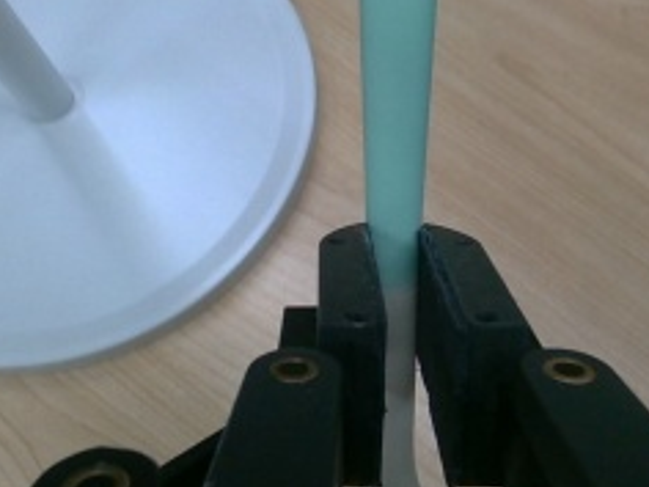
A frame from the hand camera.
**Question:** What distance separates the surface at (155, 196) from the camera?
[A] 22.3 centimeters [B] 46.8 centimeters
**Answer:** A

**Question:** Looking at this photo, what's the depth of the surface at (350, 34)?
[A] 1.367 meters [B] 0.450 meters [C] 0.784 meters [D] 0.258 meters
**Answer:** D

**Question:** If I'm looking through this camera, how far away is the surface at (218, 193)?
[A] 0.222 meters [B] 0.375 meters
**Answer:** A

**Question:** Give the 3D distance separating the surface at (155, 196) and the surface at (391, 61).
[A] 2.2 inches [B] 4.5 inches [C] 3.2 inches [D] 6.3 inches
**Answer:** D

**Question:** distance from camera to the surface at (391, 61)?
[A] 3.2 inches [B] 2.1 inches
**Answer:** A

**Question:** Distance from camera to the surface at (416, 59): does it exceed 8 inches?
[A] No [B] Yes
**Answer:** A

